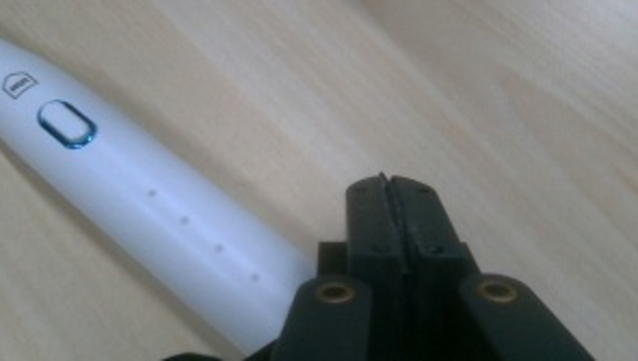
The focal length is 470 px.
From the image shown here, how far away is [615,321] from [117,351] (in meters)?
0.13

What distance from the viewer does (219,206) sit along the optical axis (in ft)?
0.34

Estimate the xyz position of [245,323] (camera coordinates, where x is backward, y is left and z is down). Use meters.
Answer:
(-0.091, 0.014, 0.027)

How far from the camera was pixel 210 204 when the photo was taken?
0.10 meters

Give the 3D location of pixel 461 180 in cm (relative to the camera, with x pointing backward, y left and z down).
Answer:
(-13.6, -4.2, 0.0)

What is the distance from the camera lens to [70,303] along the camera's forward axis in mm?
124

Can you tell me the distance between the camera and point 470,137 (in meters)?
0.14

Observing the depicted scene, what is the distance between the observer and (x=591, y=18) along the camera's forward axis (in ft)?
0.52

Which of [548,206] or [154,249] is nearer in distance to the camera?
[154,249]

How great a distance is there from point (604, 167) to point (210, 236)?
0.12 metres

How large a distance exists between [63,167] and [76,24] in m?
0.06

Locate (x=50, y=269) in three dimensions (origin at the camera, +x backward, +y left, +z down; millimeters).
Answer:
(-128, 71, 23)

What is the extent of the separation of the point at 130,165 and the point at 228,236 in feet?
0.13

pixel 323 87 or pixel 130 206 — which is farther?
pixel 323 87

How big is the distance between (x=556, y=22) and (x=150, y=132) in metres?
0.14

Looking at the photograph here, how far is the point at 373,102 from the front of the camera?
0.15 m

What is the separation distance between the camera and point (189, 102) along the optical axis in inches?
5.75

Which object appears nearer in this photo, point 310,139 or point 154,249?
point 154,249

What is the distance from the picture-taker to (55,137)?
128mm

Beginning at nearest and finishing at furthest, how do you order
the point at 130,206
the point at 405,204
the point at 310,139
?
the point at 405,204 → the point at 130,206 → the point at 310,139

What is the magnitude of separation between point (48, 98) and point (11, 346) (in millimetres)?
65

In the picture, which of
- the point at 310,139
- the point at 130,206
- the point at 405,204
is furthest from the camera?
the point at 310,139

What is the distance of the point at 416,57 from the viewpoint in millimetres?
152
